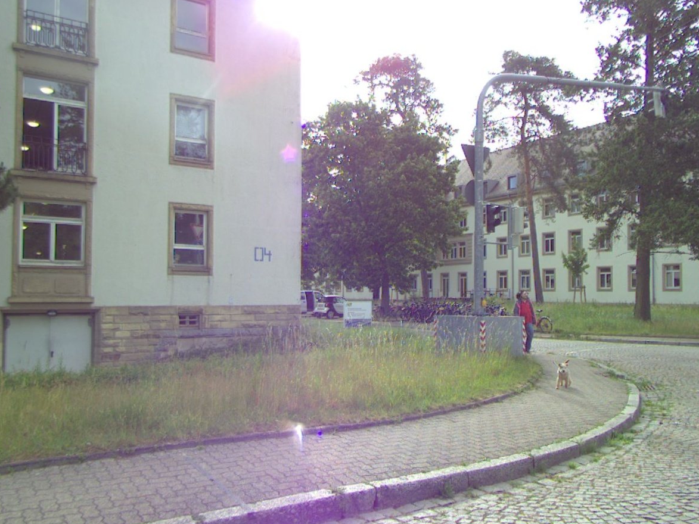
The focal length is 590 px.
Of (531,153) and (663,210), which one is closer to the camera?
(663,210)

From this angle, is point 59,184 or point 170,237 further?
point 170,237

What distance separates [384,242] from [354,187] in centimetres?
377

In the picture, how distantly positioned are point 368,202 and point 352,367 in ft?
85.9

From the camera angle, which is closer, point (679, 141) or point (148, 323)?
point (148, 323)

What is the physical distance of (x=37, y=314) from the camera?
54.7ft

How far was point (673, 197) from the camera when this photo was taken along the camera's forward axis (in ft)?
79.0

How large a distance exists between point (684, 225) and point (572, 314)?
7.20 meters

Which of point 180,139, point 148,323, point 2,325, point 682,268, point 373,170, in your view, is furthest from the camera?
point 682,268

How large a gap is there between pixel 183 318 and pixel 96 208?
14.3ft

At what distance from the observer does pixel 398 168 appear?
1322 inches

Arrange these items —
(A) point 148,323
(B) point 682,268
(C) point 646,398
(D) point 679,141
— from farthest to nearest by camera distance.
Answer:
(B) point 682,268, (D) point 679,141, (A) point 148,323, (C) point 646,398

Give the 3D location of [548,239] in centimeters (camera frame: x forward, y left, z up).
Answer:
(6253, -2045, 220)

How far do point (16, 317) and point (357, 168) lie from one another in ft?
78.2

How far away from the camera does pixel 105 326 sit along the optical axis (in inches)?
684

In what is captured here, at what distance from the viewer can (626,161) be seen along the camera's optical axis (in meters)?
24.1

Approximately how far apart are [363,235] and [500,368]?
73.6ft

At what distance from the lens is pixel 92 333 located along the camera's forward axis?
1737 centimetres

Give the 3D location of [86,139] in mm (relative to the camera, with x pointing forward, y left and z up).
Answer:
(17243, 7959, 3583)

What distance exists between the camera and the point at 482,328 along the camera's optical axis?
1237 centimetres

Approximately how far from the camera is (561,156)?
153 feet

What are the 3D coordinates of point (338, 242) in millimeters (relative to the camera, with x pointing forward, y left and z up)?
(33143, 702, 1077)

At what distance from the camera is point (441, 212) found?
109ft
